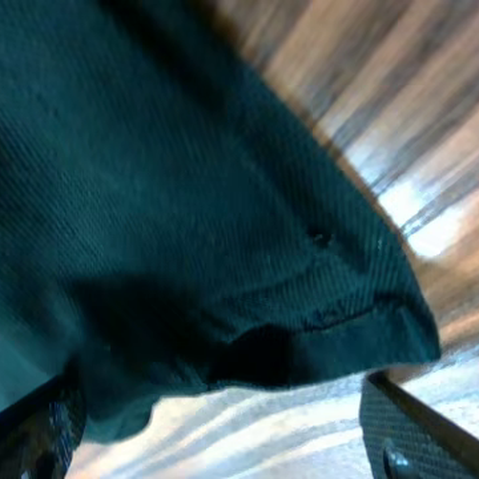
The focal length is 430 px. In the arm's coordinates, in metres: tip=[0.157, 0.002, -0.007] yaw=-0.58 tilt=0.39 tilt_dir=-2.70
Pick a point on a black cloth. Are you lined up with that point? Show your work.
Black cloth: at (77, 200)
Spot straight below the gripper: (225, 385)
Gap right in the image ≈ -0.026 m
Gap up in the image ≈ 0.045 m
Image right, in the arm's axes = (cos(yaw), sin(yaw)) = (cos(-0.58), sin(-0.58)) = (0.836, -0.548)
Image up, in the arm's axes = (-sin(yaw), cos(yaw)) = (0.548, 0.836)
Move = gap right · image right + gap up · image up = -0.026 · (0.836, -0.548) + 0.045 · (0.548, 0.836) = (0.003, 0.052) m
Goal = tip + move = (0.157, 0.002) + (0.003, 0.052) = (0.160, 0.054) m
Distance to move = √(0.003² + 0.052²) = 0.052 m
Lined up (within 0.02 m)? 0.052 ≥ 0.02, so no
